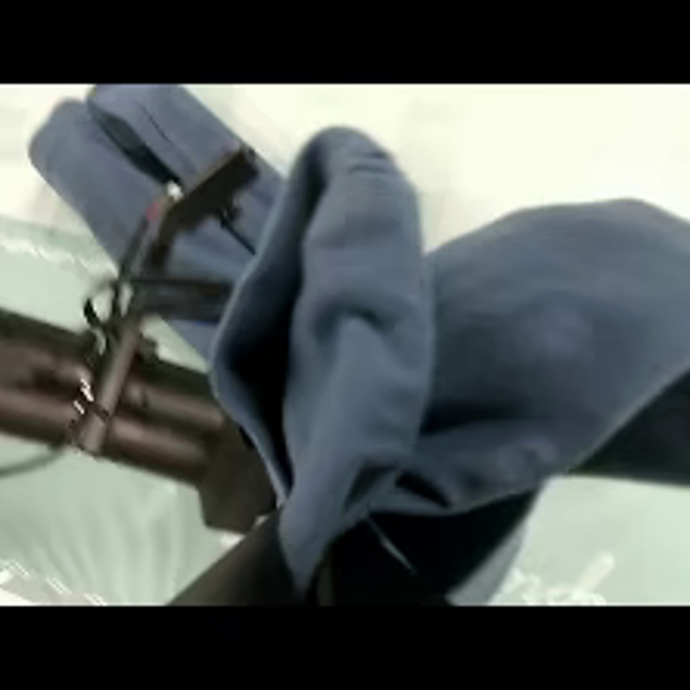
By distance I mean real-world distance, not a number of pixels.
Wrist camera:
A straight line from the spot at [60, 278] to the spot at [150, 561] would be 21 centimeters long.
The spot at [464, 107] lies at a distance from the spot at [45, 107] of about 30 centimeters.
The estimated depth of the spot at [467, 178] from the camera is 44 centimeters.
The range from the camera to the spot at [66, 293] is 51 centimeters.
